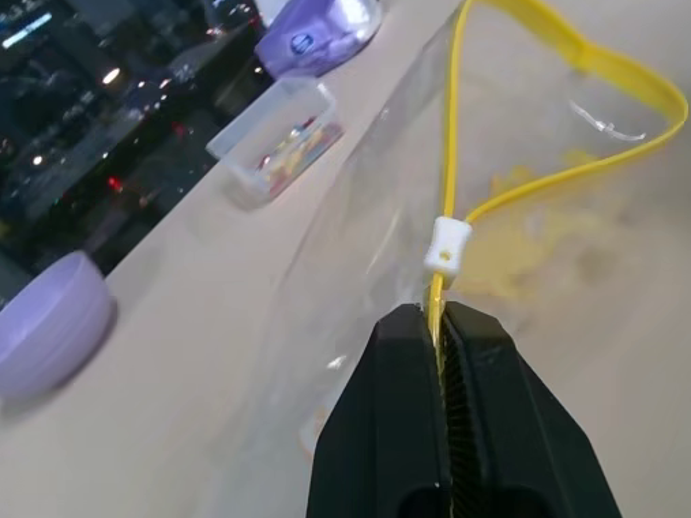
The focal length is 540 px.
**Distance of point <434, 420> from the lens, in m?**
0.064

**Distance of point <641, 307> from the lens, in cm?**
17.5

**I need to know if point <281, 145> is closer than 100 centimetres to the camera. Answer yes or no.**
Yes

